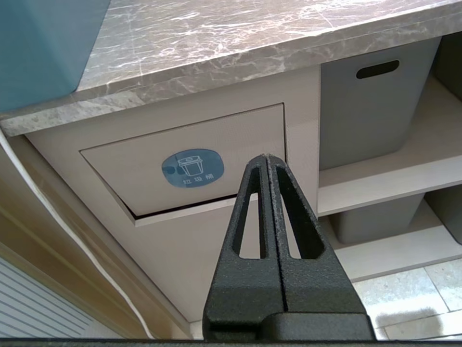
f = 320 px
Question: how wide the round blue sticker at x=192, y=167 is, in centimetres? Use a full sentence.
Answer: The round blue sticker at x=192, y=167 is approximately 9.9cm in width.

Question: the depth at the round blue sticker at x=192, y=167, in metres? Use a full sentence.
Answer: Relative to the camera, the round blue sticker at x=192, y=167 sits at a depth of 0.525m.

